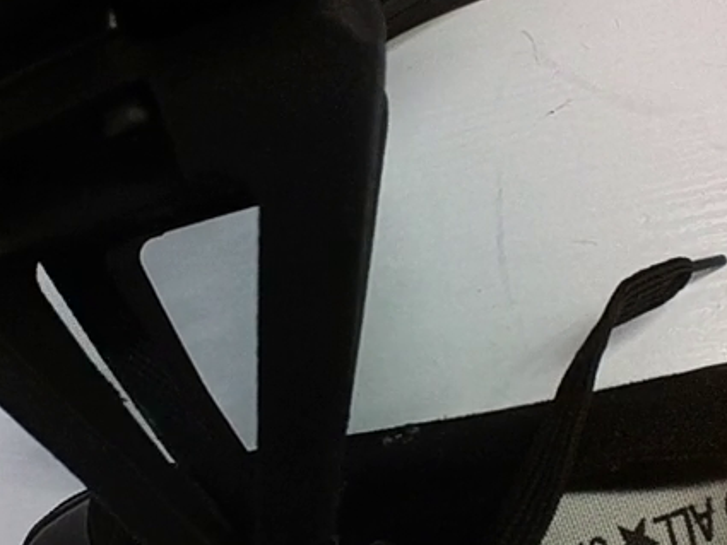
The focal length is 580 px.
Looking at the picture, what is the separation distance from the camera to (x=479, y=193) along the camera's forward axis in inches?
7.07

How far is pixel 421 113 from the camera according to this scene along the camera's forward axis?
0.201 meters

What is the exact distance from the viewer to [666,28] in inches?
6.76

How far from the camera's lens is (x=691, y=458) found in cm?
10.8

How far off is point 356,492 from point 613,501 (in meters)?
0.058

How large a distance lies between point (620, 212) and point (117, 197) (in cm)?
14.3

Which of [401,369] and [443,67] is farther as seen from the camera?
[443,67]

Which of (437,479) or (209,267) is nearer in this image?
(437,479)

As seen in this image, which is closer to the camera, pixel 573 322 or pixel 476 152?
pixel 573 322

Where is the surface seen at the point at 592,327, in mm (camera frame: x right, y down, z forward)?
(63, 14, 150)

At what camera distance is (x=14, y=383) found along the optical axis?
2.24 inches

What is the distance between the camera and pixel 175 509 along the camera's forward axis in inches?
2.63

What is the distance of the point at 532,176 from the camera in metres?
0.174

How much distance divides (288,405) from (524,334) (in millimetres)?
112

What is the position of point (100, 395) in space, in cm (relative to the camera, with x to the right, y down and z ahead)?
(-3.3, 1.5, 6.7)

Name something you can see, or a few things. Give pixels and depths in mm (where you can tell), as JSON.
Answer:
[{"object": "white printed insole label", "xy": [654, 544], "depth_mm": 108}, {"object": "thin black lace", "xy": [585, 376]}]

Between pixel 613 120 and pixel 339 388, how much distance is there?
0.149 m

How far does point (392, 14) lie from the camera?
0.206 m
